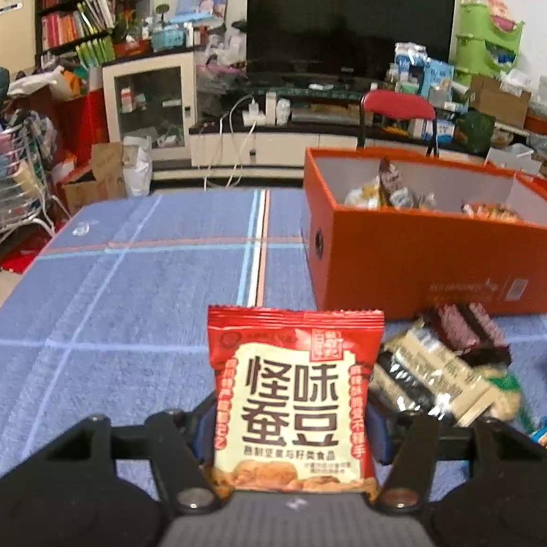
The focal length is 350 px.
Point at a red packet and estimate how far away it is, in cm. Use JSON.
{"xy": [294, 403], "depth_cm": 13.3}
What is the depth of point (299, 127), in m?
1.361
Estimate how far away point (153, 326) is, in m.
0.282
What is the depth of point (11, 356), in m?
0.240
